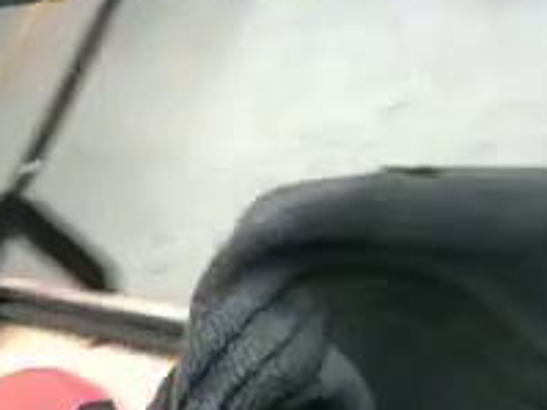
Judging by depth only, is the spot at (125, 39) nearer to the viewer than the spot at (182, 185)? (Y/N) N.
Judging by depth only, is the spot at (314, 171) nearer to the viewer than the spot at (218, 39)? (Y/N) Y.
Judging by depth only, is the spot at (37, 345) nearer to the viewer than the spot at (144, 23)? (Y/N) Y.
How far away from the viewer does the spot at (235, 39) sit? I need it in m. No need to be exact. 2.0 metres.
